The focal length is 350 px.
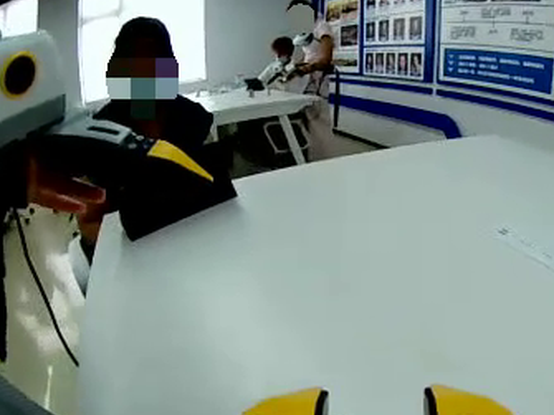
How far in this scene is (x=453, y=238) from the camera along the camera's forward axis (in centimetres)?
44.3

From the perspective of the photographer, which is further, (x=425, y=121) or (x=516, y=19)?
(x=425, y=121)

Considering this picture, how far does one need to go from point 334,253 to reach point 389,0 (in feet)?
10.971

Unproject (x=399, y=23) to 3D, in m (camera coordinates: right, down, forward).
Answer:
(1.040, -1.765, 2.830)

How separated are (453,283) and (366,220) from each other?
0.196m

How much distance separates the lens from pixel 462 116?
7.933 feet

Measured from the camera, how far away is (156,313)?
0.385 metres

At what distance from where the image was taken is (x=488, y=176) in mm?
655

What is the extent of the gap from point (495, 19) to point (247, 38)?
10.792 ft

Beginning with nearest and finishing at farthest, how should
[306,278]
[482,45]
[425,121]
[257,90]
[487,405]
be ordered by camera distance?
[487,405], [306,278], [482,45], [425,121], [257,90]

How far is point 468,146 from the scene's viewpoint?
88.6 centimetres

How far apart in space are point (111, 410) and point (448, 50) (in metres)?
2.955

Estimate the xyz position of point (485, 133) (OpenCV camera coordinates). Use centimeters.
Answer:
(152.1, -58.9, 222.8)

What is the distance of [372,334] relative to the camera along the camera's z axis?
309 mm

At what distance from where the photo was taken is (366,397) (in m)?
0.245

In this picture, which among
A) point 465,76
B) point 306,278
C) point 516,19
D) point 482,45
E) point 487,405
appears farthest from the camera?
point 465,76

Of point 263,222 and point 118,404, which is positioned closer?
point 118,404

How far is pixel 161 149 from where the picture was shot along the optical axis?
21.5 centimetres

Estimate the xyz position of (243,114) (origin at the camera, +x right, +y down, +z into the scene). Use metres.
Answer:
(-0.224, -0.567, 2.117)

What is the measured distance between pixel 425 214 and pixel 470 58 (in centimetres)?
233.3

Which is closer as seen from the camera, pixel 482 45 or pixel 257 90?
pixel 482 45

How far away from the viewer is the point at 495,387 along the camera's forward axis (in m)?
0.219

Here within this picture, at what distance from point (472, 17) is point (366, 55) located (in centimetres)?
149.8
